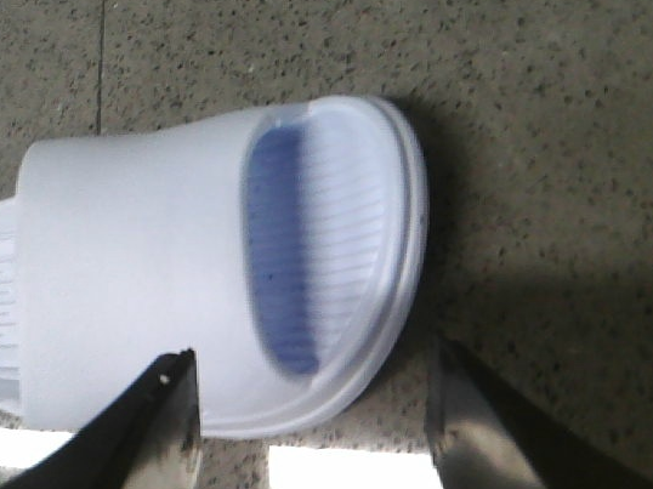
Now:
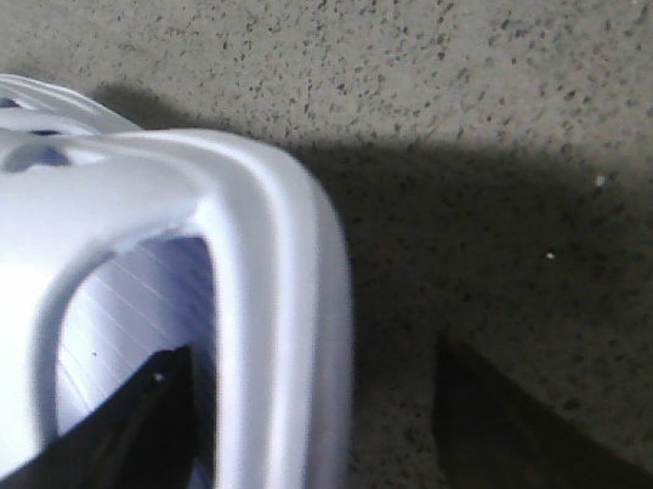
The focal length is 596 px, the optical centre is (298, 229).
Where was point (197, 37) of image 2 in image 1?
out of view
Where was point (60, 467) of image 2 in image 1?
on the gripper
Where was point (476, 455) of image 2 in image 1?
on the gripper
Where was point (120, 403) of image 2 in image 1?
on the gripper
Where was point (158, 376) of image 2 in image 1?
on the gripper
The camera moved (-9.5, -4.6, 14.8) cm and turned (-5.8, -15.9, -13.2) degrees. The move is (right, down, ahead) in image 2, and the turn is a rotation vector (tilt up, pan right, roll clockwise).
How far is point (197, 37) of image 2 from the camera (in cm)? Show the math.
Same point in image 1: out of view, so can't triangulate
Estimated depth ≈ 26.1 cm
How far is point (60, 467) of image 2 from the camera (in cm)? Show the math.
Same point in image 1: it moves with the camera, so can't triangulate
Estimated depth ≈ 7.5 cm
